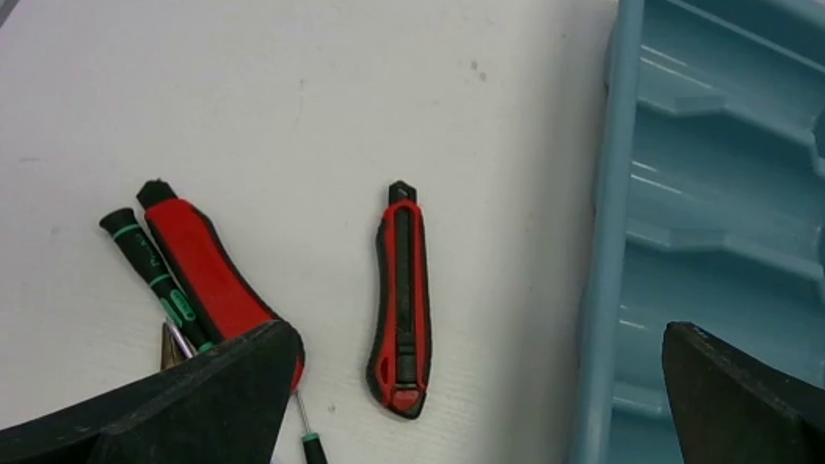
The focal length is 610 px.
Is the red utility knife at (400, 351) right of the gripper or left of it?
left
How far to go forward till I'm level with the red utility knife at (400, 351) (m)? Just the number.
0.117
